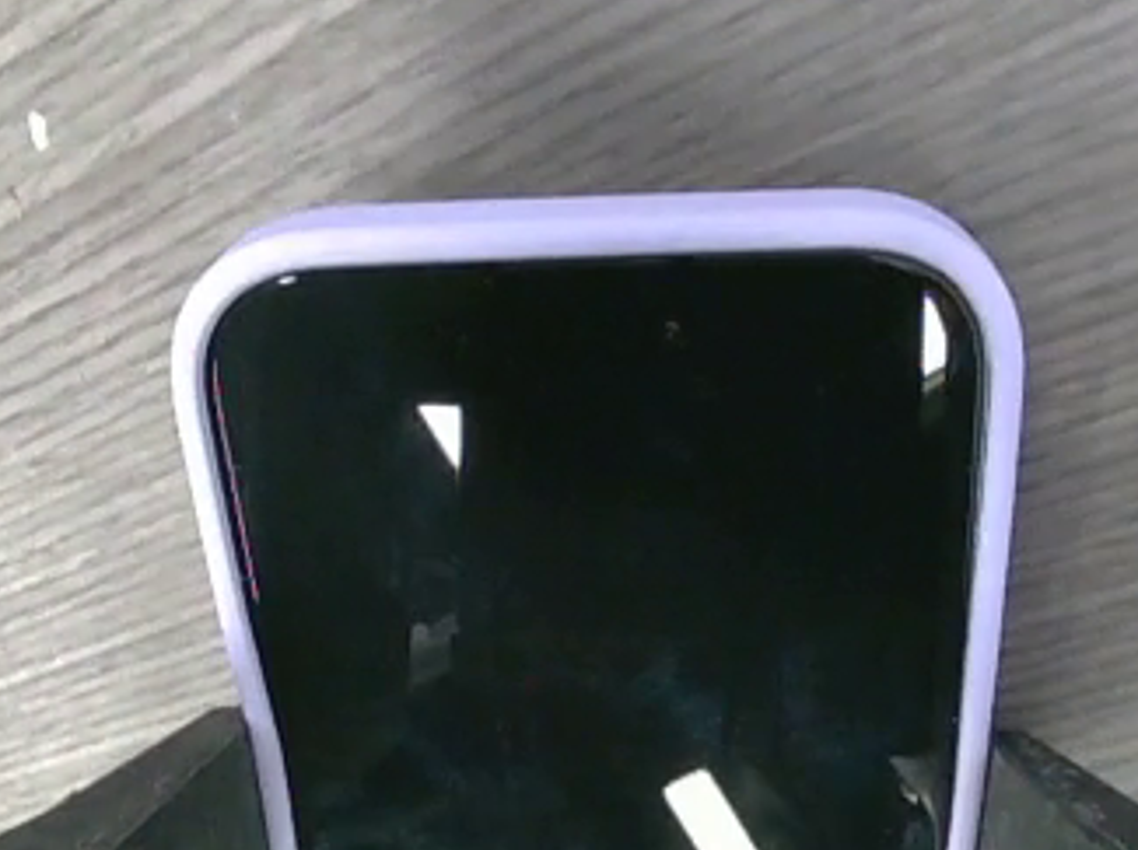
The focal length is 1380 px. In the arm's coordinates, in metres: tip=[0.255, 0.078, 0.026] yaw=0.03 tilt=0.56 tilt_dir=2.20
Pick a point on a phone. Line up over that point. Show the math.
Phone: at (611, 627)
Spot straight below the gripper: (616, 754)
Gap right in the image ≈ 0.005 m
Gap up in the image ≈ 0.022 m
Image right, in the arm's axes = (cos(yaw), sin(yaw)) = (cos(0.03), sin(0.03)) = (1.000, 0.030)
Image up, in the arm's axes = (-sin(yaw), cos(yaw)) = (-0.030, 1.000)
Move = gap right * image right + gap up * image up = 0.005 * (1.000, 0.030) + 0.022 * (-0.030, 1.000) = (0.004, 0.022) m
Goal = tip + move = (0.255, 0.078) + (0.004, 0.022) = (0.259, 0.100) m
Distance to move = sqrt(0.004^2 + 0.022^2) = 0.022 m
Lined up before moving (within 0.02 m)? 0.022 >= 0.02, so no
